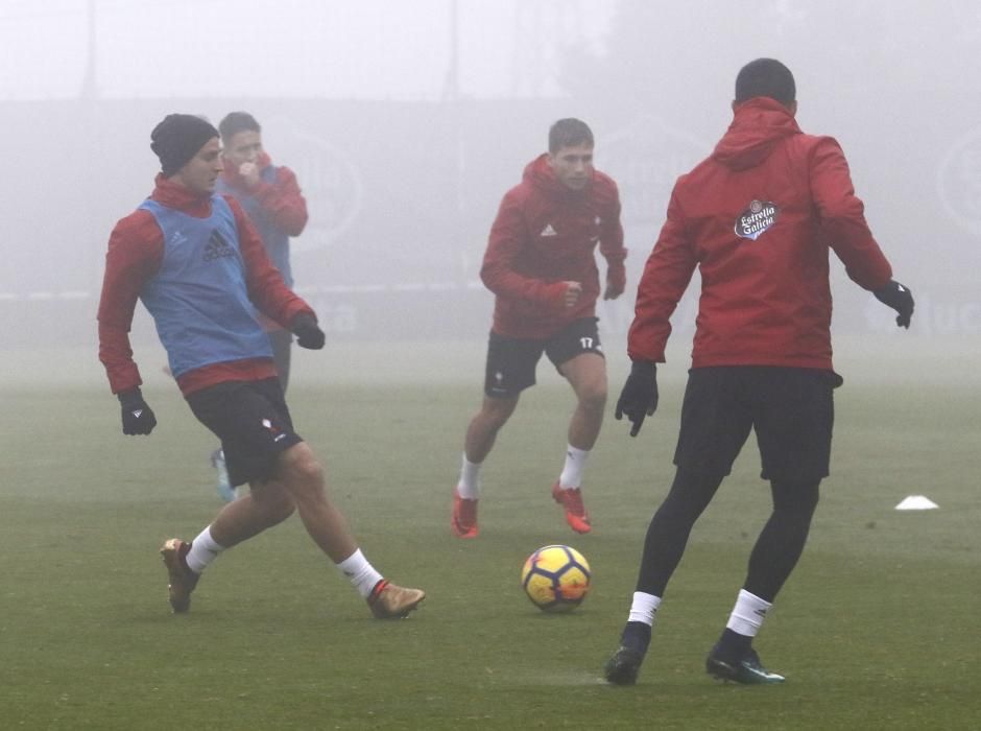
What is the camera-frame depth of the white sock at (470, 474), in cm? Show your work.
Edge pixels: (465, 455), (460, 497)
Real span parallel to the image plane ≈ 20.6 cm
Apparent span = √((465 − 460)² + (497 − 455)²) = 42 px
Focal length ≈ 4140 px
Depth = focal length × real span ÷ apparent span = 4140 × 20.6 ÷ 42 = 2030.6 cm
